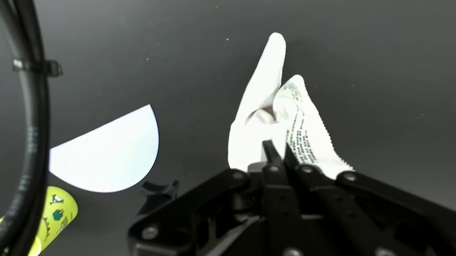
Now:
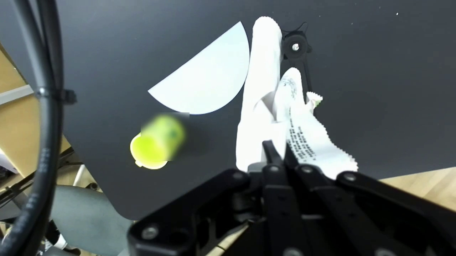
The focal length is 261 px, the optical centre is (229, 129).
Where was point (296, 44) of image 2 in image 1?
hidden
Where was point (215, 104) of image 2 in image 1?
[116, 184]
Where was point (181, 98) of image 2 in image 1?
[75, 171]
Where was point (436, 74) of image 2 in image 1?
hidden
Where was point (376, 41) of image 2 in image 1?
hidden
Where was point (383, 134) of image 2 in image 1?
hidden
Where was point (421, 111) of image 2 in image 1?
hidden
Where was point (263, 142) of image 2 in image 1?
moved
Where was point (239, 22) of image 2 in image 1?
[148, 105]
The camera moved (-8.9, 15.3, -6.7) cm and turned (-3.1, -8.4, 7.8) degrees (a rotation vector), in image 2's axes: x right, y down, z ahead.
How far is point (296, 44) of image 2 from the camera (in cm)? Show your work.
In image 1: hidden, so can't triangulate
Estimated depth ≈ 27.4 cm
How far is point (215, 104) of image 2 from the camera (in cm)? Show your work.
In image 1: (116, 184)
Lens distortion: small
With the camera's turn undone = (116, 184) rotated by (3.1, 8.4, -7.8) degrees = (167, 179)
Disparity in y = 179 - 104 = 75 px
Pixels from centre = 179 - 129 = 50 px
Depth = (focal length · move down - pixels from centre · move ahead) / disparity = (261 · 15.3 - 50 · (-6.7)) / 75 = (3993.3 - (-335)) / 75 = 4328.3 / 75 = 57.7 cm
